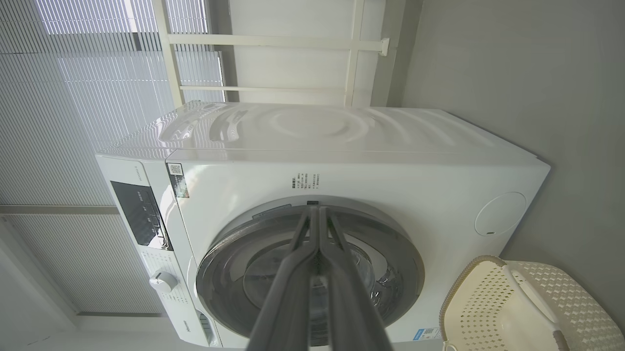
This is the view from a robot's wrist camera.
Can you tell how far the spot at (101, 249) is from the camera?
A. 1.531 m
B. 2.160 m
A. 1.531 m
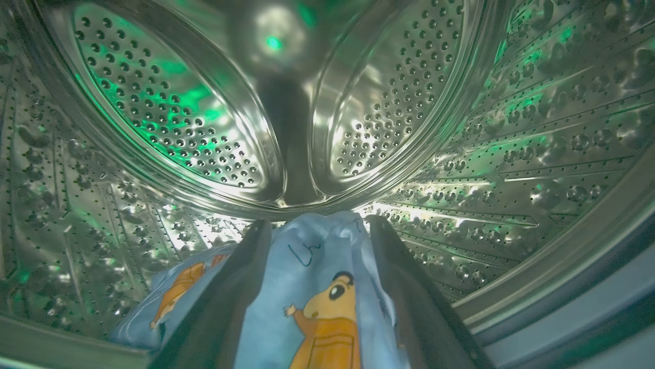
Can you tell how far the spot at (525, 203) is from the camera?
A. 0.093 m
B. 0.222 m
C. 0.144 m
B. 0.222 m
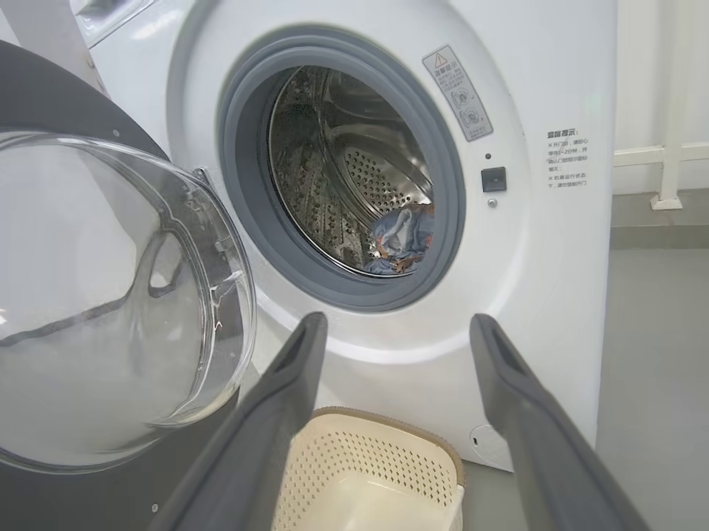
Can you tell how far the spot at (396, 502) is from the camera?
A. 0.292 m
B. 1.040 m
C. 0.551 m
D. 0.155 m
C. 0.551 m
